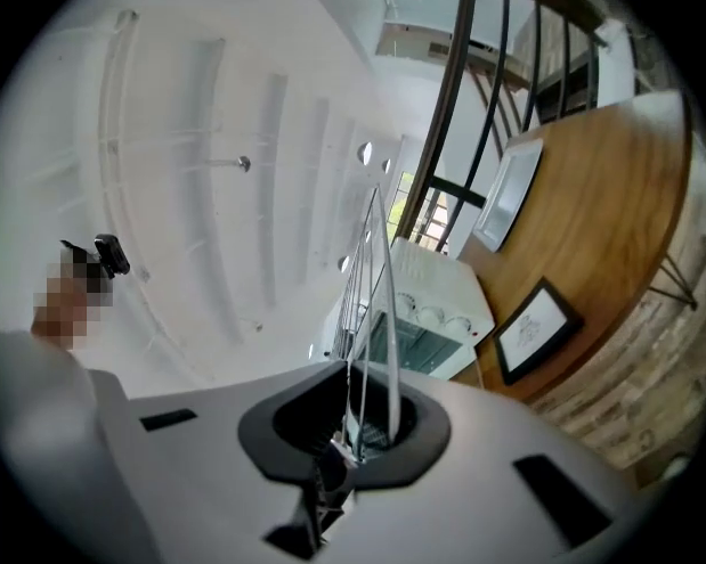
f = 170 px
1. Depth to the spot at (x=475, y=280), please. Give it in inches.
Its depth is about 15.9 inches.
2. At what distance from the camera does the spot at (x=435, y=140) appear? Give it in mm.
It's roughly 564 millimetres from the lens.
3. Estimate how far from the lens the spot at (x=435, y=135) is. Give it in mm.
Somewhere near 550 millimetres.
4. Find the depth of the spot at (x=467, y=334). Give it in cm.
About 31.0 centimetres.
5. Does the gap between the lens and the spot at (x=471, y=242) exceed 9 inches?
Yes
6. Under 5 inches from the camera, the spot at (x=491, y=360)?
No
